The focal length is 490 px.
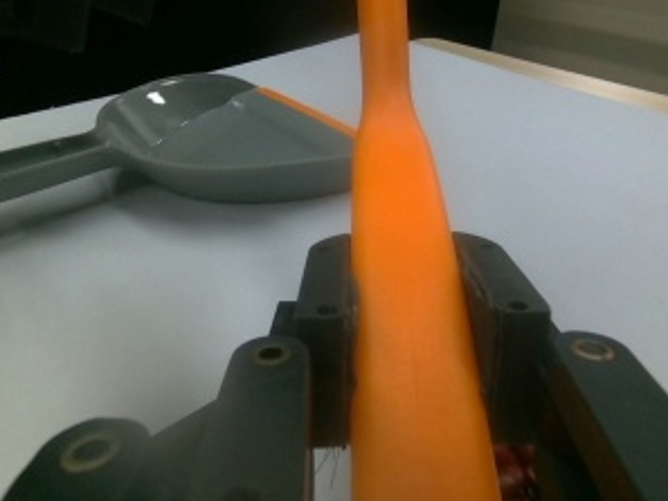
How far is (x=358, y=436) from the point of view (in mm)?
77

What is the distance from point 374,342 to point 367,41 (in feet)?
0.246

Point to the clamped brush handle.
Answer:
[399, 223]

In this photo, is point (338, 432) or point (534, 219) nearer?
point (338, 432)

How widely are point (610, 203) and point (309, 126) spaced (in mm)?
190

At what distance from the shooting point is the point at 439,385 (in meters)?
0.078

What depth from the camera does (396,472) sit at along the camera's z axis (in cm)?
7.0

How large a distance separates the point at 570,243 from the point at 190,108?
271 mm

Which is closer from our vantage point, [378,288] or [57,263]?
[378,288]

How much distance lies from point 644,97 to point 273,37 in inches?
23.84

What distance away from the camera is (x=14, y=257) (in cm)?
24.1

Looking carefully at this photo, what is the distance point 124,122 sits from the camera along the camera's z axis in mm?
286

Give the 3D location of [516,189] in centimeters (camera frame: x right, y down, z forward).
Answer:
(10.1, -3.3, 26.4)

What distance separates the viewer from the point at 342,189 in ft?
0.882

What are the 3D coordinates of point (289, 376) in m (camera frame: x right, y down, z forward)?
(-0.006, 0.017, 0.066)

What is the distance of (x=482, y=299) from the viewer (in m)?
0.080

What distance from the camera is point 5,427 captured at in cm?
16.5

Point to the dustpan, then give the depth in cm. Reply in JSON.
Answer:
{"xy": [219, 135], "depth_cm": 33.5}
